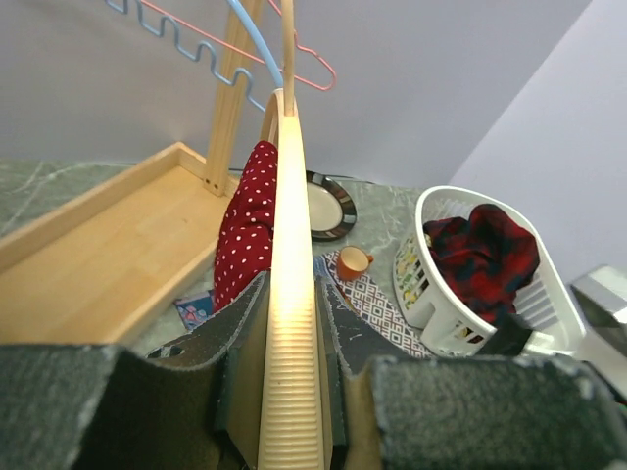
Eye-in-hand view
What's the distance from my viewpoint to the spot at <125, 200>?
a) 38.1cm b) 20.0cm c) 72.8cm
c)
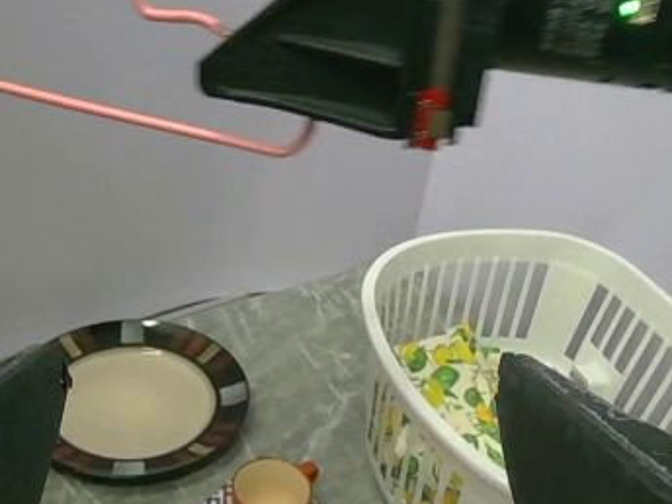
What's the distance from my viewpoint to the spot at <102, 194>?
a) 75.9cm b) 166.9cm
a)
